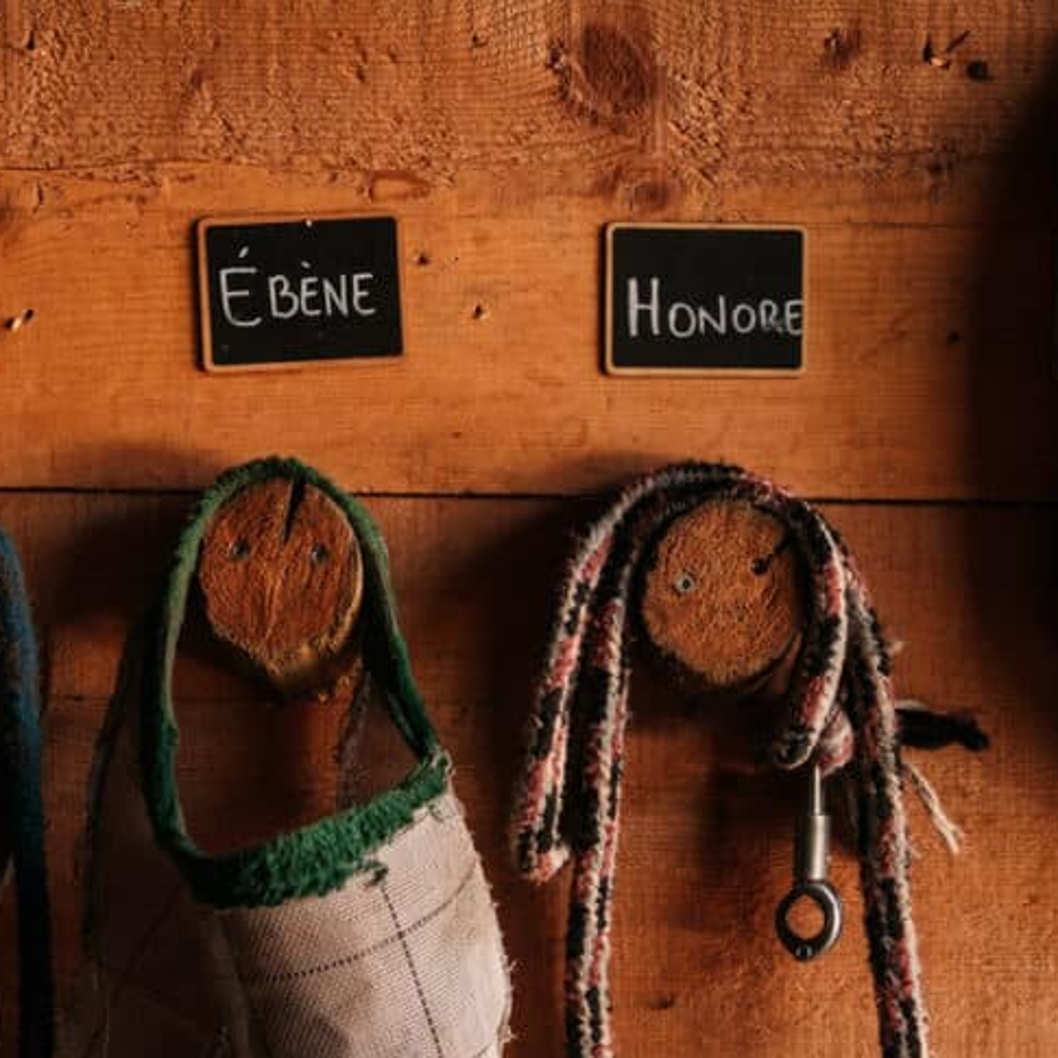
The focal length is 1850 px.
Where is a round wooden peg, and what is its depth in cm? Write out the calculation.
Location: (284, 585)
Edges: (267, 481), (299, 694)
Apparent size = √((299 - 267)² + (694 - 481)²) = 215 px
Physical size ≈ 9.5 cm
Distance from the camera = focal length × physical size / apparent size = 1850 × 9.5 / 215 = 81.7 cm
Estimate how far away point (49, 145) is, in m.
0.84
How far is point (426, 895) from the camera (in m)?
0.76
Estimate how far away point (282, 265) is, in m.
0.84
